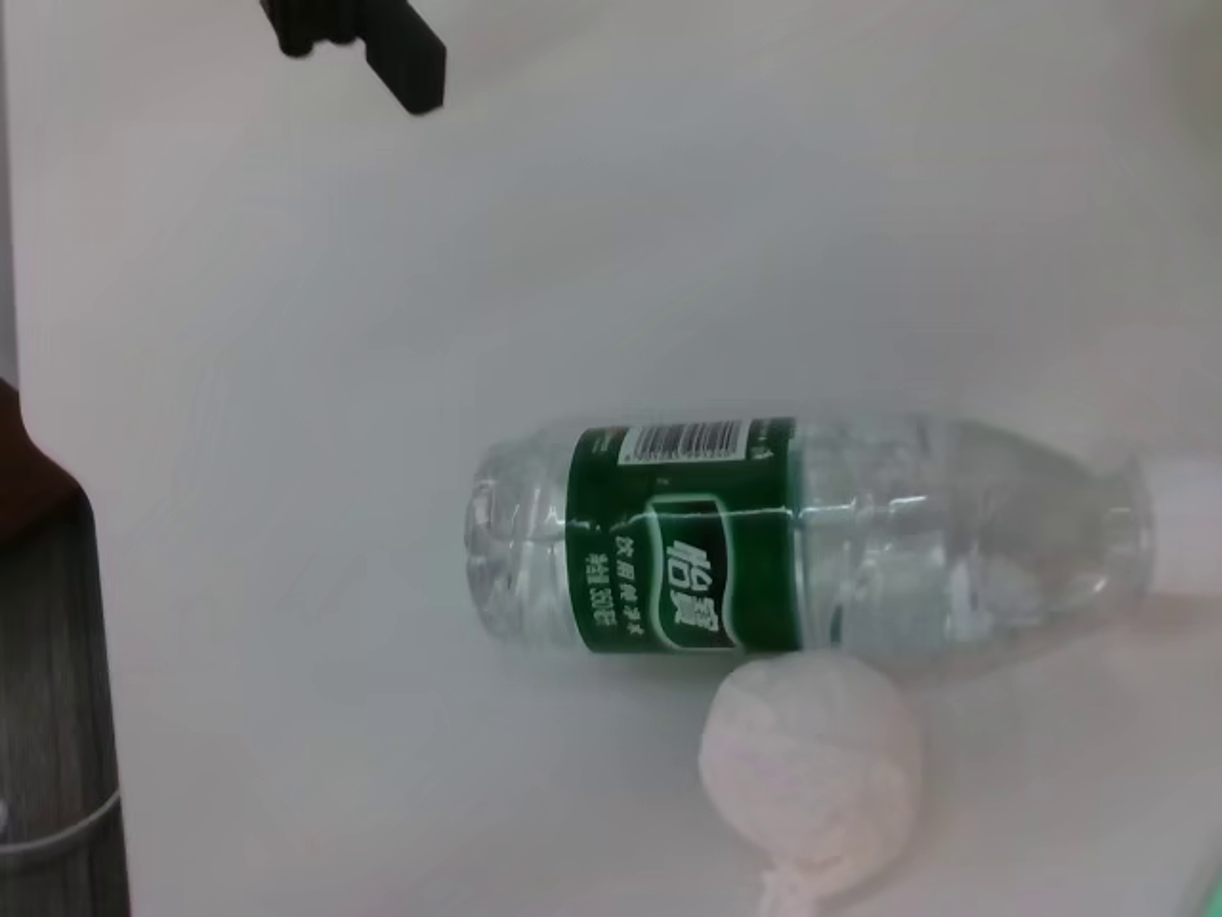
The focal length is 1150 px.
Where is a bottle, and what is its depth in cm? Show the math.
Position in the image: (701, 554)
Edge pixels: (843, 419), (843, 648)
Apparent span = 648 - 419 = 229 px
True span ≈ 5.8 cm
Distance from the camera = focal length × true span / apparent span = 1150 × 5.8 / 229 = 29.1 cm
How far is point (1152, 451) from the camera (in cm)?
31.1
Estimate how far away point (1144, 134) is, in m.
0.365
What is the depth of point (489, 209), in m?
0.418
